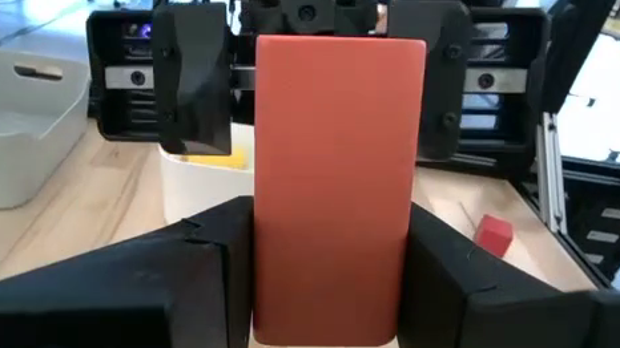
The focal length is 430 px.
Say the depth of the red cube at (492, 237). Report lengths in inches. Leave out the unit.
17.6
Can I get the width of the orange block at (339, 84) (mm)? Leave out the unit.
31
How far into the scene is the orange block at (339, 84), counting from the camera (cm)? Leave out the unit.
8.2
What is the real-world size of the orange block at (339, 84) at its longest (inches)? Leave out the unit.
2.5
